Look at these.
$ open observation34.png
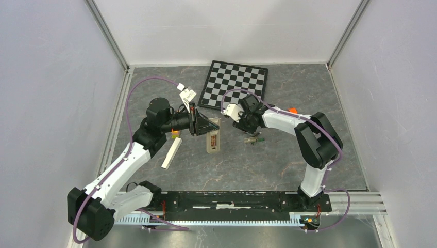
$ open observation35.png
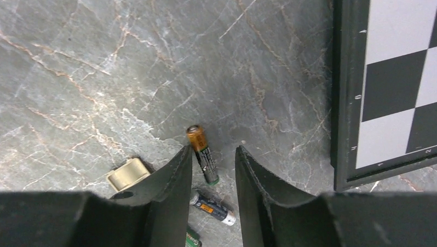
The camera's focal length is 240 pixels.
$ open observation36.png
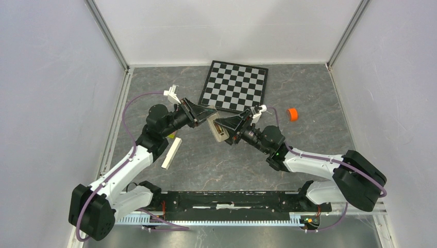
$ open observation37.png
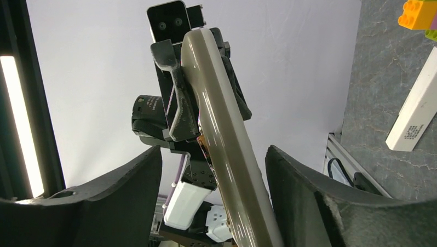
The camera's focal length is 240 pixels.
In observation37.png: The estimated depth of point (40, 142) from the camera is 202 centimeters.
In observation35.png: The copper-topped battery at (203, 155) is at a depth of 15 centimeters.
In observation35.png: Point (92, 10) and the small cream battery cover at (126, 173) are 9 centimeters apart.
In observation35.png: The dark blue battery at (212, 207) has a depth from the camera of 17 centimeters.
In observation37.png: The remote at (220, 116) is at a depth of 12 centimeters.
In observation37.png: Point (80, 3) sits 69 centimeters from the camera.
